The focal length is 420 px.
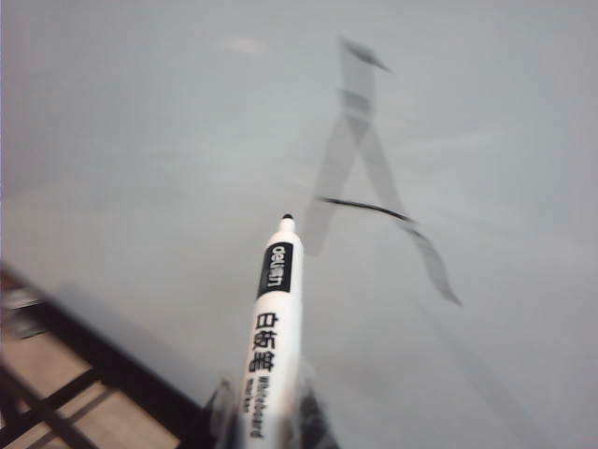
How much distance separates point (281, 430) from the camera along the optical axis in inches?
3.14

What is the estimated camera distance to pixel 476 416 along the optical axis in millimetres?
232
